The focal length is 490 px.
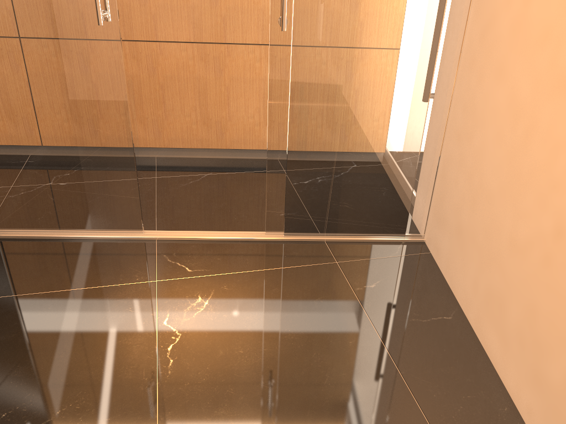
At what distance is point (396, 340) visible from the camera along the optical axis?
2255 millimetres

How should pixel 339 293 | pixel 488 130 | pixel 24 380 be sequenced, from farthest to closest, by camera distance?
pixel 339 293 > pixel 488 130 > pixel 24 380

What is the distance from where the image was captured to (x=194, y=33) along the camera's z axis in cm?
358

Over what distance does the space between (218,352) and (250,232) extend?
1.00 metres

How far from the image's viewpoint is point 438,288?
2.62 meters

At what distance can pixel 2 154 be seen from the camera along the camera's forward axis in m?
2.70

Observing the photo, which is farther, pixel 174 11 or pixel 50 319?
pixel 174 11

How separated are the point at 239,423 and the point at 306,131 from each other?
1.51 metres

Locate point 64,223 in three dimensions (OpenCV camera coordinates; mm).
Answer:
(-1299, 67, 2912)

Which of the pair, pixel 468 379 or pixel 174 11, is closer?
pixel 468 379

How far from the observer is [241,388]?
198 cm

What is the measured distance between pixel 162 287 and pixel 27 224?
3.32 ft

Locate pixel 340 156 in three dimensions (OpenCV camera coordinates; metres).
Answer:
(0.32, -0.31, 2.74)

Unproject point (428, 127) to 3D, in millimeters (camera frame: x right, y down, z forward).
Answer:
(798, -462, 2686)

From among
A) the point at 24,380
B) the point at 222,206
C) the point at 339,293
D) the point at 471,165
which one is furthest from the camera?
the point at 222,206

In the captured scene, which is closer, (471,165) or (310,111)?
(471,165)

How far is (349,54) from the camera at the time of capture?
8.14 ft

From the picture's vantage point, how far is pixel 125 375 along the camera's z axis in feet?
6.61

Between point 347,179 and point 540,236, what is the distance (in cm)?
120

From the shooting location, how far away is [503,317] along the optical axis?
2052 millimetres

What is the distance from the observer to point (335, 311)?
7.94ft

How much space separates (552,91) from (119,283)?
214 cm

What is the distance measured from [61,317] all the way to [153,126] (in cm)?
198
